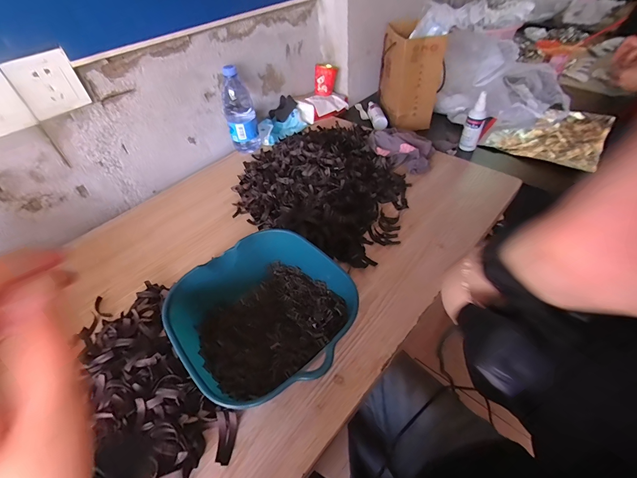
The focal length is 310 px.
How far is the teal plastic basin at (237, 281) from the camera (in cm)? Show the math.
Endpoints: (184, 368), (344, 270)
Actual size ≈ 24.7 cm
Apparent size = sqrt((344 - 184)^2 + (368 - 270)^2) = 188 px
Distance from the camera = focal length * actual size / apparent size = 310 * 24.7 / 188 = 40.7 cm
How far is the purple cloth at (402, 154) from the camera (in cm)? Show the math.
Endpoints: (369, 135), (430, 164)
Actual size ≈ 15.4 cm
Apparent size = sqrt((430 - 369)^2 + (164 - 135)^2) = 68 px
Distance from the camera = focal length * actual size / apparent size = 310 * 15.4 / 68 = 70.2 cm
